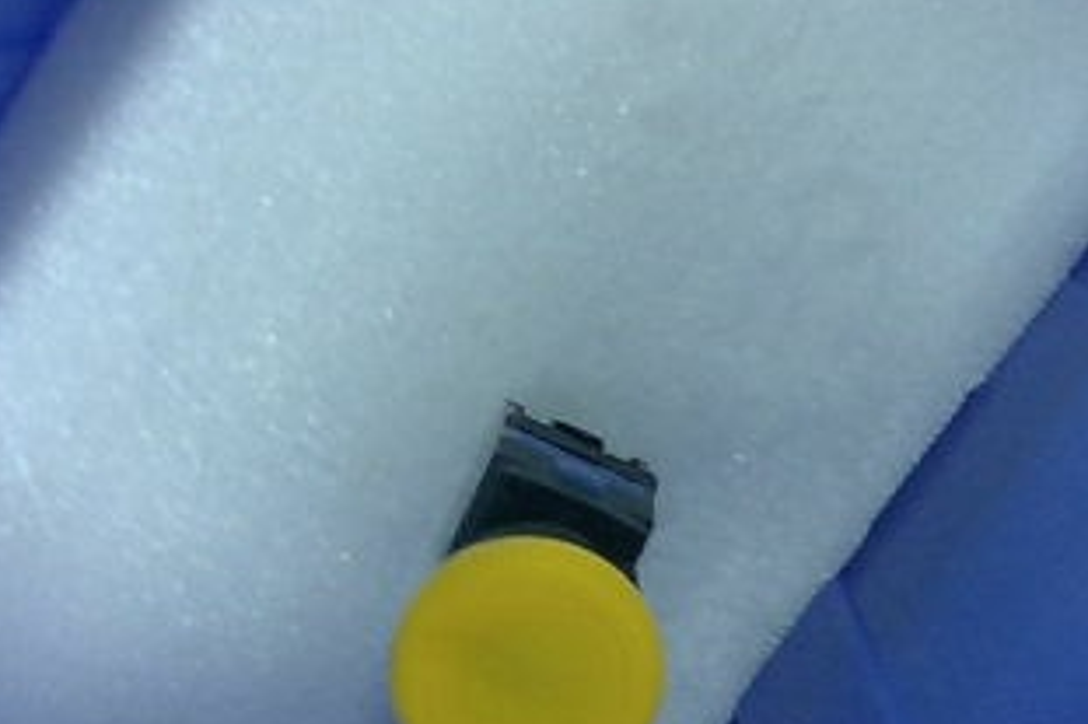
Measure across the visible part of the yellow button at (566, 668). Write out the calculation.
Real size ≈ 3.7 cm
Edges: (393, 668), (662, 668)
Apparent size = 662 - 393 = 269 px
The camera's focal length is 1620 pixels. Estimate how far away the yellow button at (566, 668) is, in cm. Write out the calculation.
Distance = focal length × real size / apparent size = 1620 × 3.7 / 269 = 22.3 cm
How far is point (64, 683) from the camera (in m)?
0.297
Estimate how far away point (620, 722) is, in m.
0.224
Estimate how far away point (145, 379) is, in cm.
28.6
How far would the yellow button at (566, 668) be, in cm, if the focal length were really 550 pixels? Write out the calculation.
Distance = focal length × real size / apparent size = 550 × 3.7 / 269 = 7.6 cm
